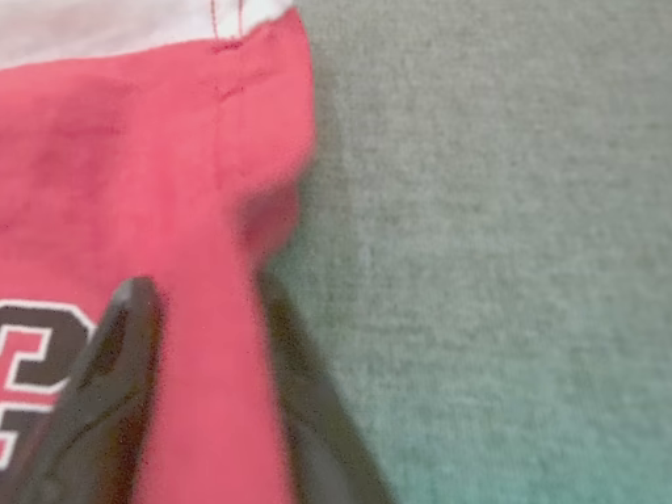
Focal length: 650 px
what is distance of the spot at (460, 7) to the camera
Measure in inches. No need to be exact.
approx. 6 in
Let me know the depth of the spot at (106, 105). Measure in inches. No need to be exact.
approx. 4 in
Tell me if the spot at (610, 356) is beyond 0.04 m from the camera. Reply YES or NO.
YES
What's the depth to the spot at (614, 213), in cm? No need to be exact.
approx. 12 cm
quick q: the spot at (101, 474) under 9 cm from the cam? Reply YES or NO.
YES
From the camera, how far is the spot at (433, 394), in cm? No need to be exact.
approx. 9 cm
